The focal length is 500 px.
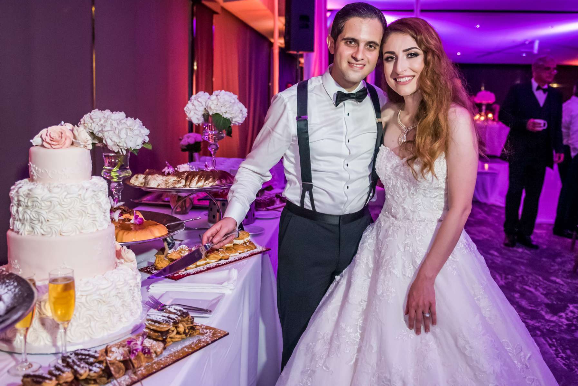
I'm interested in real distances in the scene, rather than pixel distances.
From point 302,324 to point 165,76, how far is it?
3.96 metres

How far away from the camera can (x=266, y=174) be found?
215 cm

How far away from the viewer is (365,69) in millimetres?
1876

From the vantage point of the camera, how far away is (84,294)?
3.88ft

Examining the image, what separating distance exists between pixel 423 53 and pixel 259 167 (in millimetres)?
797

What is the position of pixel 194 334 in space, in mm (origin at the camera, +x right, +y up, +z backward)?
(-226, -340, -1218)

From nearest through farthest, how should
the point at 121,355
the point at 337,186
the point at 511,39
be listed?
the point at 121,355
the point at 337,186
the point at 511,39

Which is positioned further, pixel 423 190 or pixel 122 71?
pixel 122 71

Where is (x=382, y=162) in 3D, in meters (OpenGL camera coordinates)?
(0.36, 0.12, -1.93)

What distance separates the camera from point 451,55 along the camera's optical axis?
64.8ft

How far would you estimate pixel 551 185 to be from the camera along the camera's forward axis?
727 cm

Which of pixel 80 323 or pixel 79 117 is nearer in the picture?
pixel 80 323

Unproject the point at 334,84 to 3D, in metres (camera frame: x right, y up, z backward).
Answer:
(0.19, 0.45, -2.05)

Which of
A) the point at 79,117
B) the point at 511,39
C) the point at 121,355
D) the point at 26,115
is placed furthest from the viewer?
the point at 511,39

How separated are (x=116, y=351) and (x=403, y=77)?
128 centimetres

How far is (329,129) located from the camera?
6.60ft

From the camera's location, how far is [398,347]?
65.3 inches

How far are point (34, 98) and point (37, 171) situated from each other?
7.74ft

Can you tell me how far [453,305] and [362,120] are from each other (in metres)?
0.79

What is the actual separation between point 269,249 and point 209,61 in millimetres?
4946

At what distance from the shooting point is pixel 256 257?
199 cm

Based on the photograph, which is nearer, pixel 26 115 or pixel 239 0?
pixel 26 115

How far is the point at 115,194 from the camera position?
6.90 ft
